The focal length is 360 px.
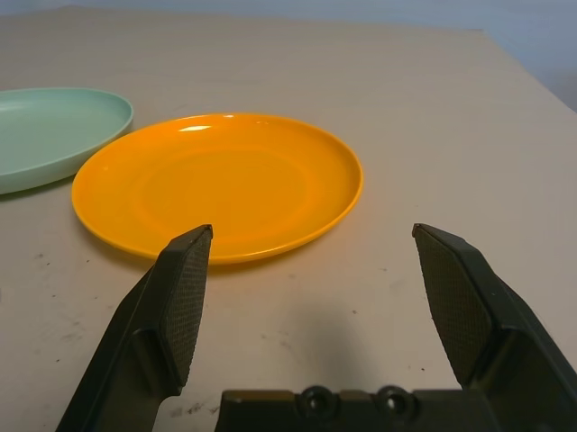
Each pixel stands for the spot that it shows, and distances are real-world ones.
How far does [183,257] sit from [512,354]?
0.273ft

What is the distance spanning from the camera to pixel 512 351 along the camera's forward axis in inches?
2.98

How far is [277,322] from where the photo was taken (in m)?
0.179

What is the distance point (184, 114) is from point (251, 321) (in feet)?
0.864

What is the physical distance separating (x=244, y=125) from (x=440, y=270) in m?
0.249

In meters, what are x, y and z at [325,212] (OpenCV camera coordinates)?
(0.028, -0.001, 0.238)

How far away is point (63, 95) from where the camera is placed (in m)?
0.368

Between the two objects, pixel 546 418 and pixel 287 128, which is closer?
pixel 546 418

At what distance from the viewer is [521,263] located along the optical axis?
216 millimetres

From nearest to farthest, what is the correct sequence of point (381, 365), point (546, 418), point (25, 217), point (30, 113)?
point (546, 418)
point (381, 365)
point (25, 217)
point (30, 113)

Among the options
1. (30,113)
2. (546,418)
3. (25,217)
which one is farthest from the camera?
(30,113)

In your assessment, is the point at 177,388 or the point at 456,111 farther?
the point at 456,111

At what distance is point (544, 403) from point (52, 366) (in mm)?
179

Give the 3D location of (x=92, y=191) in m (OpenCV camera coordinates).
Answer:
(-0.126, -0.016, 0.232)

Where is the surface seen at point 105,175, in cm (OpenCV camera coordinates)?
(-12.6, -2.8, 25.0)

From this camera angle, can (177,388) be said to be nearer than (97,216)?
Yes

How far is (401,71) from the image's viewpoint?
49.9cm

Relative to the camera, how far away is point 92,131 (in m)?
0.325

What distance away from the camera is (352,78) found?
476mm

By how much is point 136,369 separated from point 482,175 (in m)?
0.301

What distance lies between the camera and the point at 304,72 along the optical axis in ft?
1.603

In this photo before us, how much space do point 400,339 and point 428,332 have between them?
16mm

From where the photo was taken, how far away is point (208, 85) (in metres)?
0.437
